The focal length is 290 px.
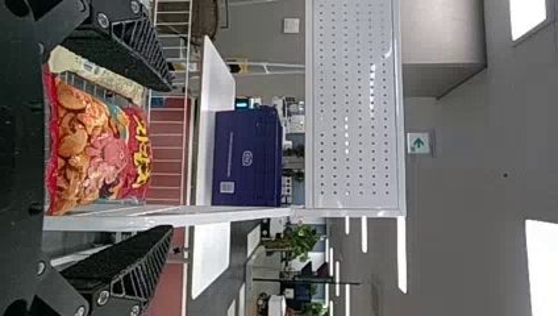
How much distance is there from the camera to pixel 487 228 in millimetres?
2171

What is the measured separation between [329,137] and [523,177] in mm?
1950

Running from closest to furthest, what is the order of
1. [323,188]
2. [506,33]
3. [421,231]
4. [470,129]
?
[323,188], [506,33], [470,129], [421,231]

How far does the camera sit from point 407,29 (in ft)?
7.449

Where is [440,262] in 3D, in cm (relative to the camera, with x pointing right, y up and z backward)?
(160.3, -108.3, -289.8)

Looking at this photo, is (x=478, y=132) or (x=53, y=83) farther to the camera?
(x=478, y=132)

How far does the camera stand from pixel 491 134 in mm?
2152

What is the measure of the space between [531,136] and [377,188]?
6.089 ft

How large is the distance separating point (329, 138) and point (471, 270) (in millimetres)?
2539

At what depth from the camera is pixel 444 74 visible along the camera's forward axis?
94.96 inches

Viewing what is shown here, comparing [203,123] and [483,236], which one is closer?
[203,123]

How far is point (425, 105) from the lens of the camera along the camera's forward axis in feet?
10.228

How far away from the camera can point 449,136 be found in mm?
2749

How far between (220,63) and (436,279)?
3013 mm

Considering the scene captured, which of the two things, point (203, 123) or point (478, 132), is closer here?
point (203, 123)

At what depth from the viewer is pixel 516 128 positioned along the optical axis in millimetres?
1903

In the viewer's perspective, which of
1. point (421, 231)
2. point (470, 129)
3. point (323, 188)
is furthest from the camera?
point (421, 231)

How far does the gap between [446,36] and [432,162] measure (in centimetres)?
136.1

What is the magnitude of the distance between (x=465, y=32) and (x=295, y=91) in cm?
146.3

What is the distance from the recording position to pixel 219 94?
5.087ft

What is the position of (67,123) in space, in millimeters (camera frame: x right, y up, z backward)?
(-269, 42, -353)

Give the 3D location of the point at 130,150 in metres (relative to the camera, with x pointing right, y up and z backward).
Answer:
(-0.245, 0.010, -0.457)

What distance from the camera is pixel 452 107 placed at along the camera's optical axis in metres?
2.703
